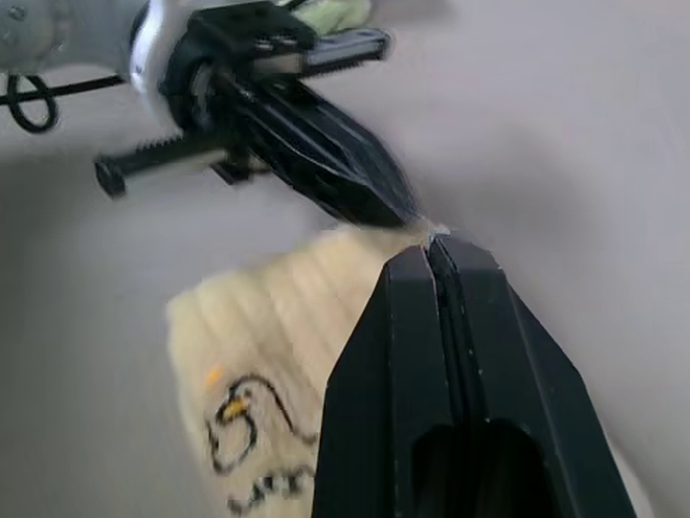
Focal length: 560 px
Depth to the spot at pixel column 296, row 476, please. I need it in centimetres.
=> About 17.6 cm
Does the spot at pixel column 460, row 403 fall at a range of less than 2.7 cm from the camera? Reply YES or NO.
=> NO
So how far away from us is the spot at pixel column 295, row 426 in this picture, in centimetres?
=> About 18.9 cm
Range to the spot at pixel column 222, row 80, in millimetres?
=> About 187 mm
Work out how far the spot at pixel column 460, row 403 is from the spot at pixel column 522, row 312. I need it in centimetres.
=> About 1.7 cm
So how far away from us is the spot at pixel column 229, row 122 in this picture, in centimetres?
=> About 19.5 cm
